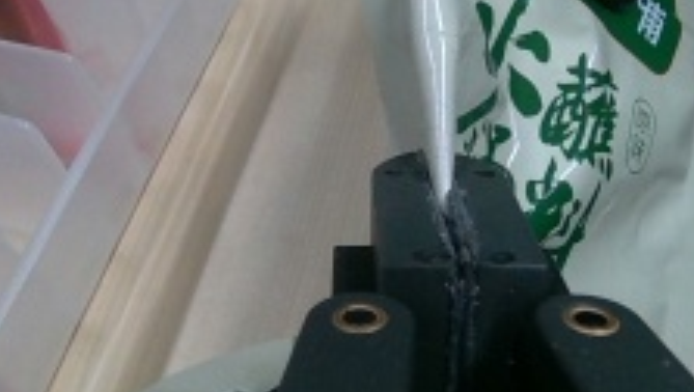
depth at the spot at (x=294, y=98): 0.249 metres.
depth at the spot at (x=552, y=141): 0.138 metres.
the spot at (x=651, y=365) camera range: 0.065 metres.
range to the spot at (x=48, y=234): 0.163 metres.
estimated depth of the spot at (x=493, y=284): 0.079 metres.
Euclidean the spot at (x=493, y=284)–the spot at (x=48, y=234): 0.122 metres.
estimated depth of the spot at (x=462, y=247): 0.086 metres.
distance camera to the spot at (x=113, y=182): 0.196 metres.
